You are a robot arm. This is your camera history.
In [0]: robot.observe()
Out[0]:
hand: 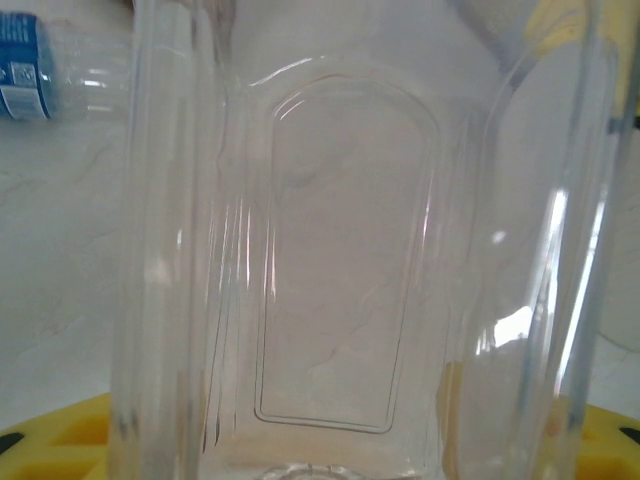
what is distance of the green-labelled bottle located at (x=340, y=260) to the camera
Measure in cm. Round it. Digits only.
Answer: 31
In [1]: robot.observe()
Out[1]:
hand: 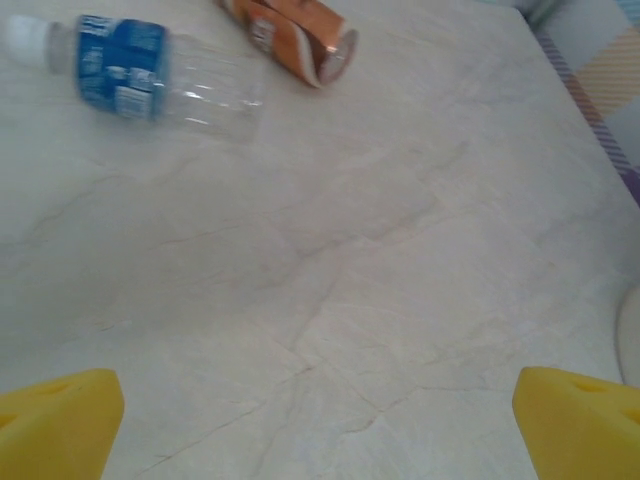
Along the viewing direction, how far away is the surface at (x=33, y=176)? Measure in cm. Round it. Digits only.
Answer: 25
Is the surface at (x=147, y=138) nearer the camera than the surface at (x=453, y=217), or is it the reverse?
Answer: surface at (x=147, y=138)
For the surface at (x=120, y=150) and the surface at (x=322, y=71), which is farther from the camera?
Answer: surface at (x=322, y=71)
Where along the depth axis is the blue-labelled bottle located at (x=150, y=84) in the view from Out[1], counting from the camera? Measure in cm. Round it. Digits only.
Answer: 25
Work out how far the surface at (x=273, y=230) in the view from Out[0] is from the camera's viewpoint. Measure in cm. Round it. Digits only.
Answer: 31
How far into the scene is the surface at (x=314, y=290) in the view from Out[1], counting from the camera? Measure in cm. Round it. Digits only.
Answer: 28
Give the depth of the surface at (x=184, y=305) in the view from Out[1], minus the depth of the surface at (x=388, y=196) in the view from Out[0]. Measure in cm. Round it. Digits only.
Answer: -10
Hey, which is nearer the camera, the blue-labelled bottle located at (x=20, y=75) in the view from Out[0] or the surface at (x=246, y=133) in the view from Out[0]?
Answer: blue-labelled bottle located at (x=20, y=75) in the view from Out[0]
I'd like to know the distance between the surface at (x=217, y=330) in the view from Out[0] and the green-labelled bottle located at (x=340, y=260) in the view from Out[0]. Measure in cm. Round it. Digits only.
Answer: 11
